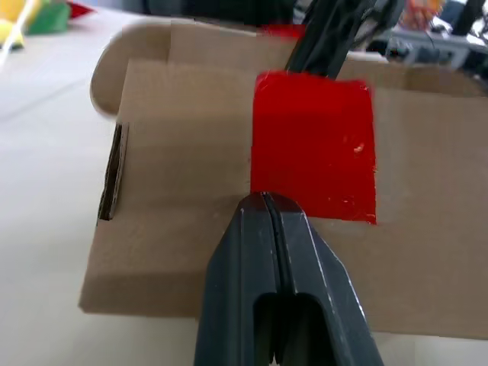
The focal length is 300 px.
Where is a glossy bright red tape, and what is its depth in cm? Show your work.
Location: (313, 152)
Opposite edges: (252, 144), (373, 149)
Apparent size = √((373 - 252)² + (149 - 144)²) = 121 px
True size ≈ 4.5 cm
Distance from the camera = focal length · true size / apparent size = 300 · 4.5 / 121 = 11.2 cm
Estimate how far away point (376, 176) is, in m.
0.107
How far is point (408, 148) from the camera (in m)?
0.113
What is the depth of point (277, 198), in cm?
8.7
